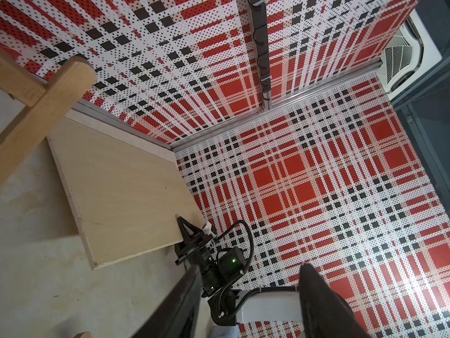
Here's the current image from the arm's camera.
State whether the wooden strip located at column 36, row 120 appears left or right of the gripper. That's left.
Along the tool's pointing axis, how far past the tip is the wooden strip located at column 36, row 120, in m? 0.092 metres ahead.
